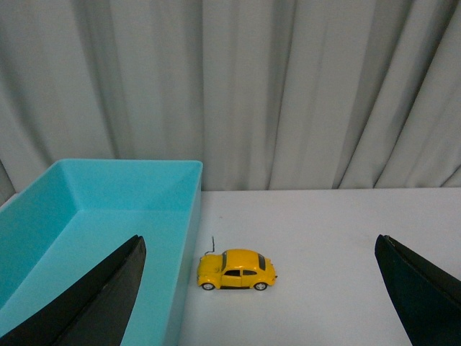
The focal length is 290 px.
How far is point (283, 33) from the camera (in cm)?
42.1
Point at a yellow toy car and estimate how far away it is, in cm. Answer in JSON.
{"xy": [239, 268], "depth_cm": 36.4}
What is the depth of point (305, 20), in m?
0.39
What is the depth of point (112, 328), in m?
0.08
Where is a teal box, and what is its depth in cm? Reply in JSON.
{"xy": [81, 210], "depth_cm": 51.0}
